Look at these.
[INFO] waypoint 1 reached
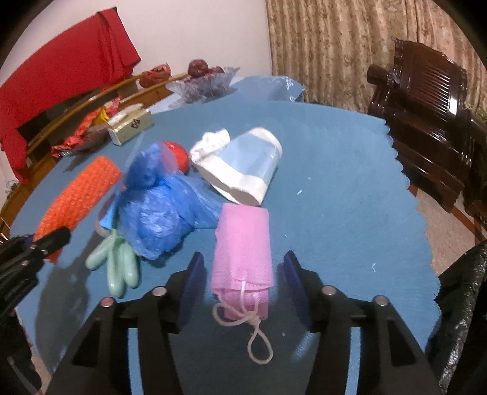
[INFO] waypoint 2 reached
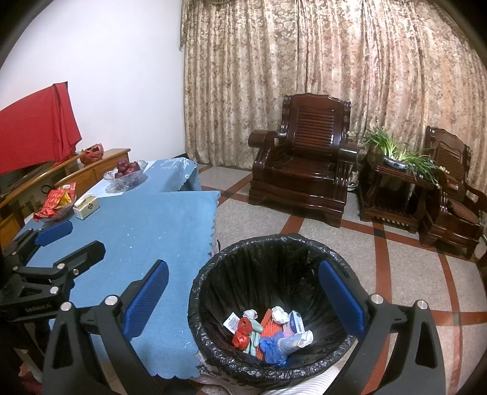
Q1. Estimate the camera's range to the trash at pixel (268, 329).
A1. Approximately 0.43 meters.

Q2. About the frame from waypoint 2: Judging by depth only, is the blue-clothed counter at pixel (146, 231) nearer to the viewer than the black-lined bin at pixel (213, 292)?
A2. No.

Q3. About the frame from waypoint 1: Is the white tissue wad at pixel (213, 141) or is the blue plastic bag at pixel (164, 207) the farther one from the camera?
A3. Farther: the white tissue wad

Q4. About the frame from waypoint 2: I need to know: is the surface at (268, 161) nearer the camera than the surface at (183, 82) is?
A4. Yes.

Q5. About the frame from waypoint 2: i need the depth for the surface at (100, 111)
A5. The camera is 1.33 meters from the surface at (100, 111).

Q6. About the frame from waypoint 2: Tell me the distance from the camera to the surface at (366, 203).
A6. It's 1.32 meters away.

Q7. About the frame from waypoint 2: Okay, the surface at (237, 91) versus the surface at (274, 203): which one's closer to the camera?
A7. The surface at (274, 203), I think.

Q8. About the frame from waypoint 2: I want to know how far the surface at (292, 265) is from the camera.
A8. Somewhere near 0.44 meters.

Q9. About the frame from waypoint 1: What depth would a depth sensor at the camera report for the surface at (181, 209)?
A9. Close to 0.15 meters.

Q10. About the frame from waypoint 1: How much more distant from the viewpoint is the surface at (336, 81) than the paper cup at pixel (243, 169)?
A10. About 1.29 meters.

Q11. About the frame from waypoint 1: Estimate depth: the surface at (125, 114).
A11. Depth: 0.38 meters.

